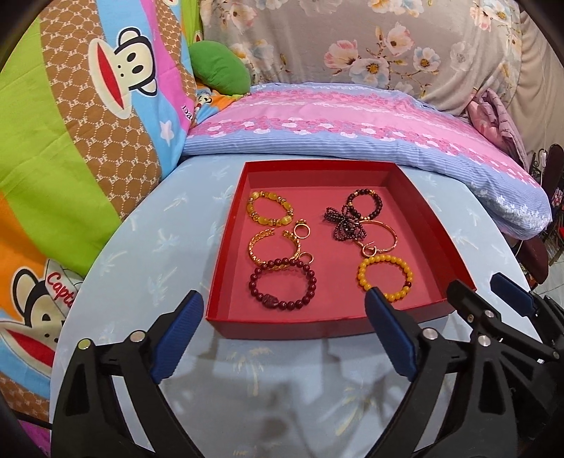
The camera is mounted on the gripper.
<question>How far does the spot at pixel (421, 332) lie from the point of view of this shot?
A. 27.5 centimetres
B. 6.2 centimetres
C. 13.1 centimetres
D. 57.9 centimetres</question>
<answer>B.</answer>
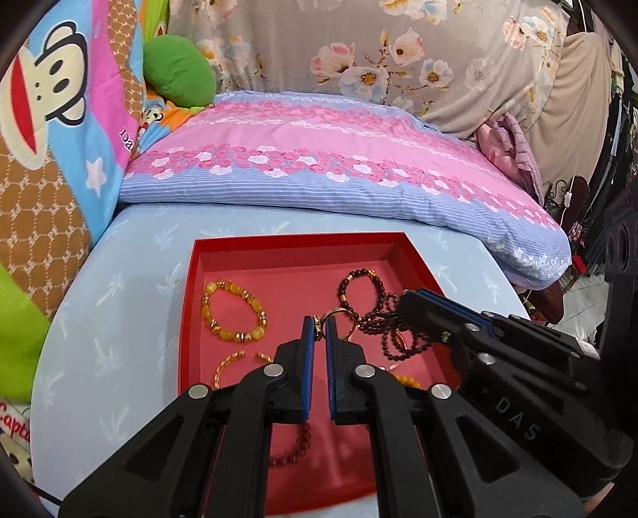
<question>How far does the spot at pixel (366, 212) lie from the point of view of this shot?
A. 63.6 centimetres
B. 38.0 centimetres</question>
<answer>B.</answer>
